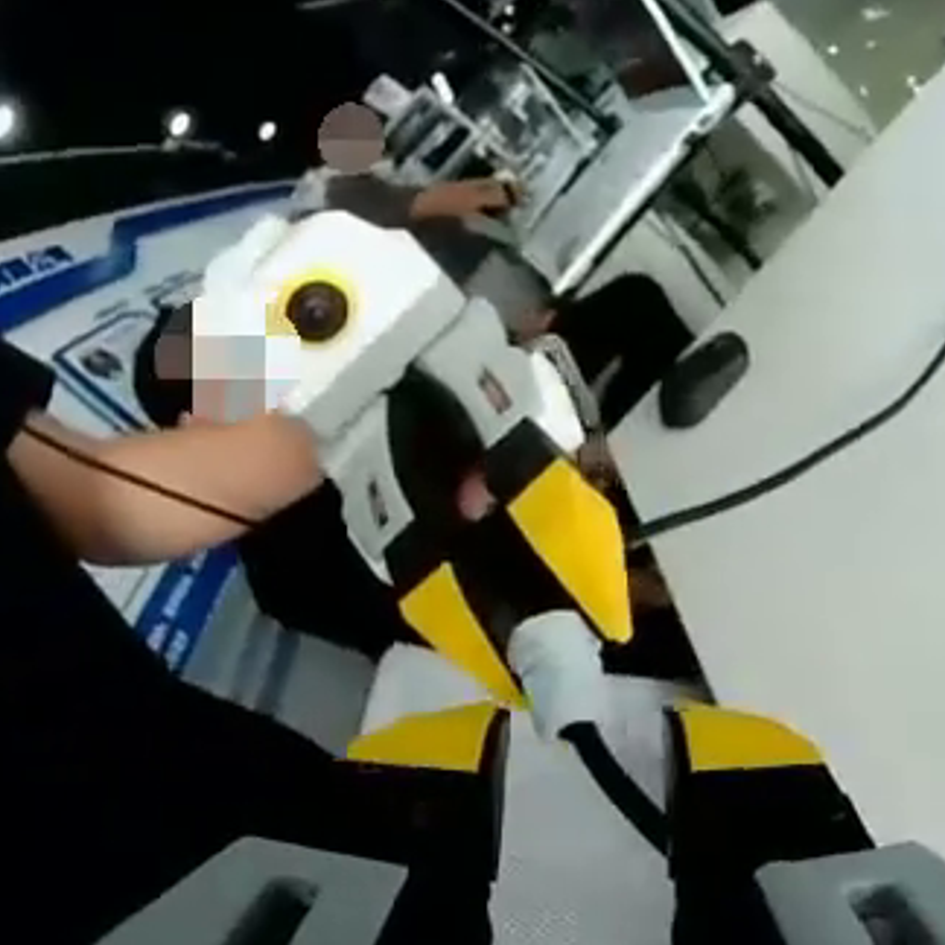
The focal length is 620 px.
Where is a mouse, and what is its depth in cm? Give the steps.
Location: (698, 383)
Edges: (662, 419), (742, 339)
Size in the image = √((742 - 662)² + (419 - 339)²) = 113 px
Actual size ≈ 9.5 cm
Depth = focal length · actual size / size in the image = 620 · 9.5 / 113 = 52.1 cm
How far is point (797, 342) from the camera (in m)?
0.462
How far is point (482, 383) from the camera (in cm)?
19.7
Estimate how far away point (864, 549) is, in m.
0.298
